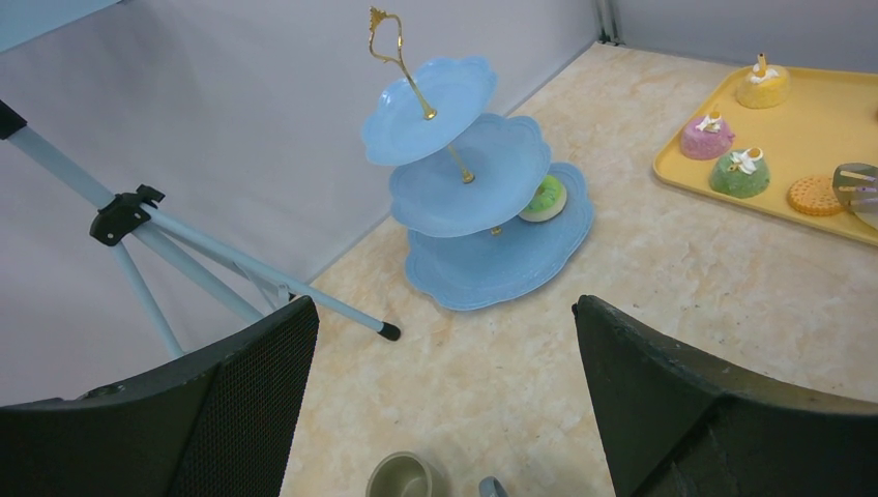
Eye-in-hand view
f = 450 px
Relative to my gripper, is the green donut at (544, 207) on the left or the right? right
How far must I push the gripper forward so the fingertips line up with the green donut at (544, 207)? 32 cm
